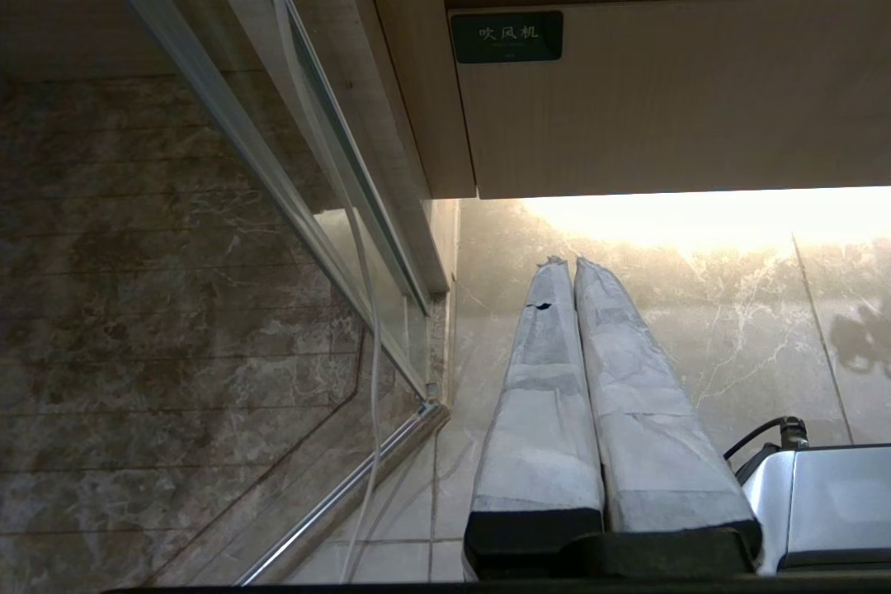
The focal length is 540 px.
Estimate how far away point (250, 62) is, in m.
0.294
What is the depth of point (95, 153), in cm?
88.5
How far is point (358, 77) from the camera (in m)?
0.436
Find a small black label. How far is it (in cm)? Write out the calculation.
Pixel: (507, 35)
Edge pixels: (453, 39), (561, 35)
Span in the image = √((561 − 453)² + (39 − 35)²) = 108 px
Physical span ≈ 9.3 cm
Distance = focal length × physical span ÷ span in the image = 540 × 9.3 ÷ 108 = 46.5 cm
